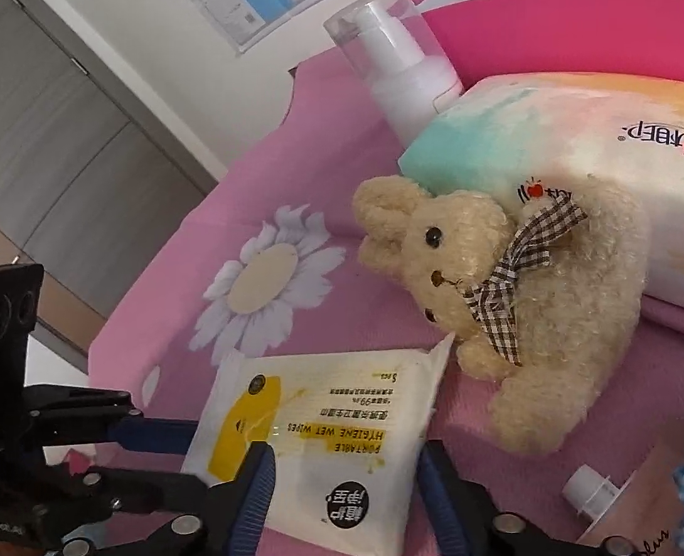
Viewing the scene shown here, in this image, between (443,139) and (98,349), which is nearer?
(443,139)

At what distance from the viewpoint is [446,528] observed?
0.248ft

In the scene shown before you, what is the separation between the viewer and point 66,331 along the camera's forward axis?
115.4 centimetres

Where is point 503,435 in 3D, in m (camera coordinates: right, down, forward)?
(0.042, 0.039, 0.087)

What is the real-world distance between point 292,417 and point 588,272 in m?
0.118

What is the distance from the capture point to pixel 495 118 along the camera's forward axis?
12.5 cm

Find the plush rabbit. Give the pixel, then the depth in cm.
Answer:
(509, 300), 10.4 cm

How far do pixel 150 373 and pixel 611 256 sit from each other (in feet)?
0.981

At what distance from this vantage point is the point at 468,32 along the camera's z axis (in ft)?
0.518

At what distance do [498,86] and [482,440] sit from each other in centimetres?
14.1

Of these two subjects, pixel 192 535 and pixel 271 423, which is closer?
pixel 192 535

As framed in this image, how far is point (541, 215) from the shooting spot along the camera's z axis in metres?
0.099

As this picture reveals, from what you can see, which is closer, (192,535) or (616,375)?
(192,535)

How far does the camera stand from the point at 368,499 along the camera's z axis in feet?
0.348

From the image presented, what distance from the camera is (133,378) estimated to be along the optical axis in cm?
28.5

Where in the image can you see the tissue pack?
[595,173]

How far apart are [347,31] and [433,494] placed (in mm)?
189

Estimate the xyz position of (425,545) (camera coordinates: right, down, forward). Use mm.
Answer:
(26, 80, 95)

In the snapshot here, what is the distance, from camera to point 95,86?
3.506 ft
